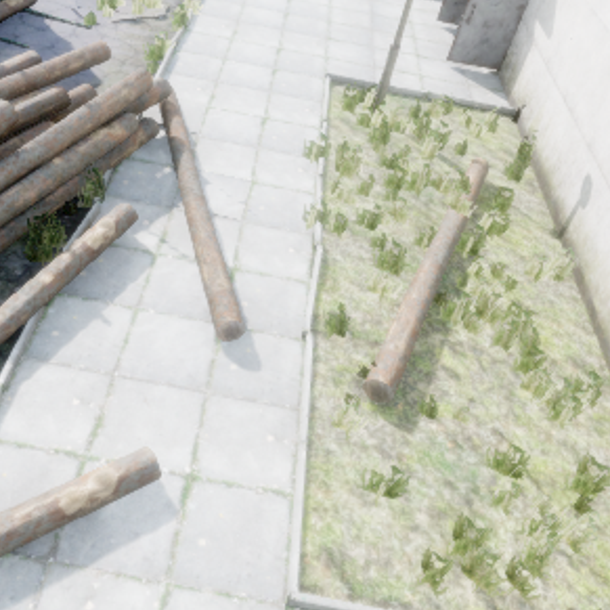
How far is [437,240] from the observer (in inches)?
370

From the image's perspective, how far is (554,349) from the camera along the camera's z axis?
8.77 meters

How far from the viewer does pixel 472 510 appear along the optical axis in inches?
271

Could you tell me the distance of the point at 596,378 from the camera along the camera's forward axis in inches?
314

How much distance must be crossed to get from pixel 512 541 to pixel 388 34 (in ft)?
39.4

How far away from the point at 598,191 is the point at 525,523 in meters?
4.99

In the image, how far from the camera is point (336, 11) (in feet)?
51.4

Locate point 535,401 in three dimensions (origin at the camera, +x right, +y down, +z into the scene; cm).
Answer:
(262, 107, 808)

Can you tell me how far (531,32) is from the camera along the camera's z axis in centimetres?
1312

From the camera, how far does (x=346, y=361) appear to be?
7.89 m

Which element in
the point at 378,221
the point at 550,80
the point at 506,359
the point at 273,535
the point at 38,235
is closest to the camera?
the point at 273,535

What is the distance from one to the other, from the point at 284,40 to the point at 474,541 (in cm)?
1099

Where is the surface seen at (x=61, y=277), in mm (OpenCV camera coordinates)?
(-2771, -328, 7404)

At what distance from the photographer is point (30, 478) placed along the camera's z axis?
240 inches

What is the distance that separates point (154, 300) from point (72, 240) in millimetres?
1359

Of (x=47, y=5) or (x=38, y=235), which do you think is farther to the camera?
(x=47, y=5)

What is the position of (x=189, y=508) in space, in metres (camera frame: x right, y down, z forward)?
(-1.08, 1.83, 6.24)

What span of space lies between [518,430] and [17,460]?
5223 millimetres

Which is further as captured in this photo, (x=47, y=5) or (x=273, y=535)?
(x=47, y=5)

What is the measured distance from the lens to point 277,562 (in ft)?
20.0

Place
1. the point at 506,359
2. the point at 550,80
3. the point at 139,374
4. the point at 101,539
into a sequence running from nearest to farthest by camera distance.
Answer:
the point at 101,539 < the point at 139,374 < the point at 506,359 < the point at 550,80

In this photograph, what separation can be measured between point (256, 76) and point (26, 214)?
607 cm
